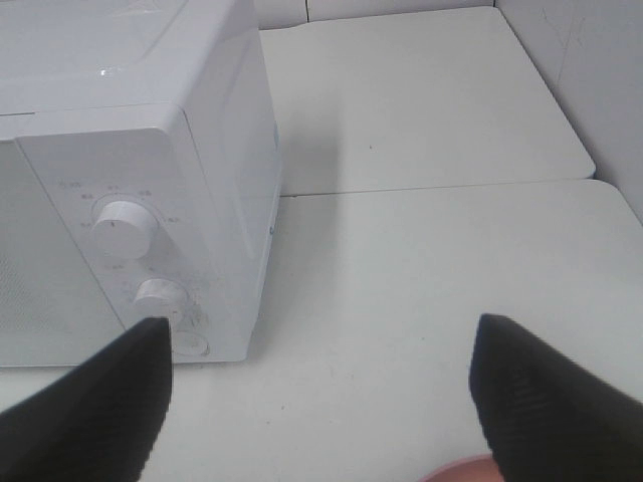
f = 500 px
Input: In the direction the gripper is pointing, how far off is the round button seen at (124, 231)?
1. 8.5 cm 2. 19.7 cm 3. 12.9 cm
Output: 2
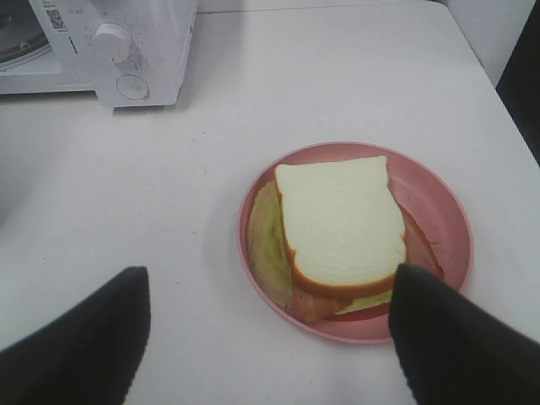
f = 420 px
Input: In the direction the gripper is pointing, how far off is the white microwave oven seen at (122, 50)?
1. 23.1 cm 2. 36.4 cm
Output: 2
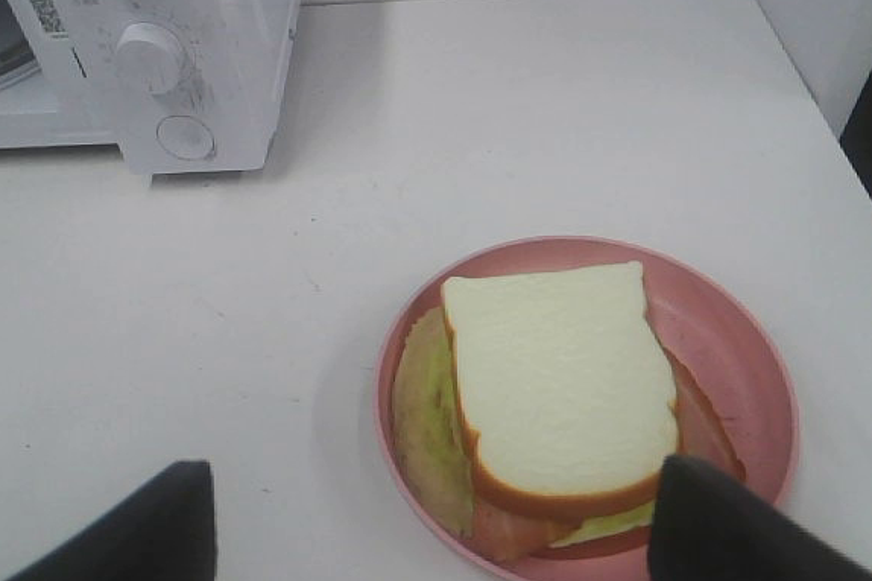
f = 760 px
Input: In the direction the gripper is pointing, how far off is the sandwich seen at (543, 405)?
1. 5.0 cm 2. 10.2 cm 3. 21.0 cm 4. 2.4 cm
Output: 3
